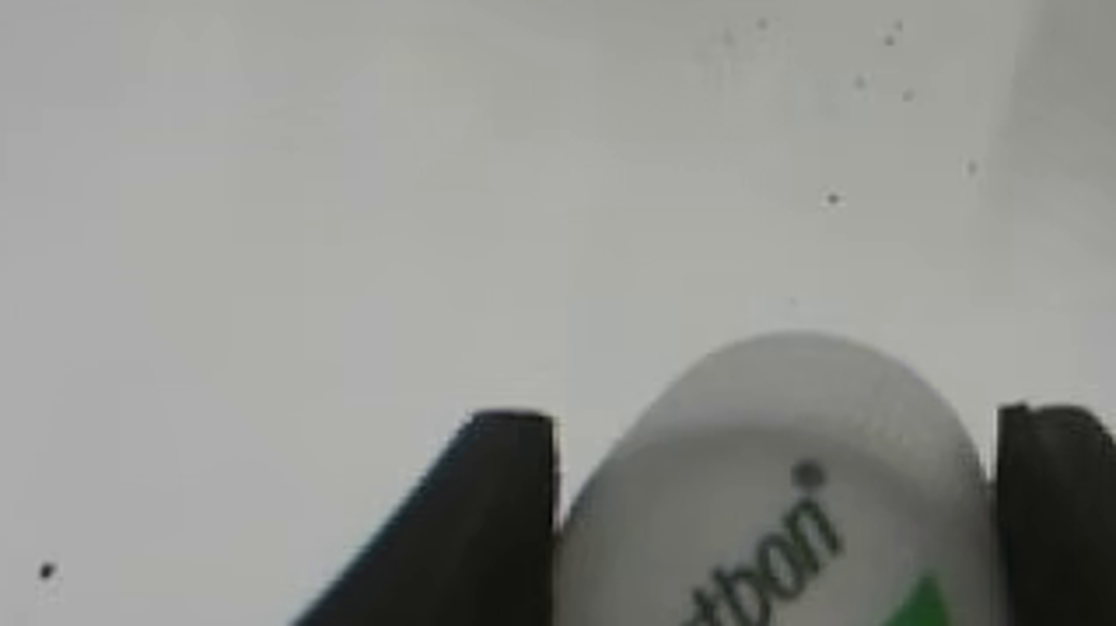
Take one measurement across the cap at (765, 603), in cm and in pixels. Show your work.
True size ≈ 2.8 cm
Edge pixels: (554, 603), (1002, 603)
Size in pixels = 1002 − 554 = 448 px
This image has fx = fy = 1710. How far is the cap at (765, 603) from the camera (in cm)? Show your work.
Depth = focal length × true size / size in pixels = 1710 × 2.8 / 448 = 10.7 cm
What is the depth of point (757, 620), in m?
0.105
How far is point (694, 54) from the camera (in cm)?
15.8
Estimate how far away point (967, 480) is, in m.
0.109
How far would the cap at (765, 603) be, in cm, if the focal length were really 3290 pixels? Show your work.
Depth = focal length × true size / size in pixels = 3290 × 2.8 / 448 = 20.6 cm
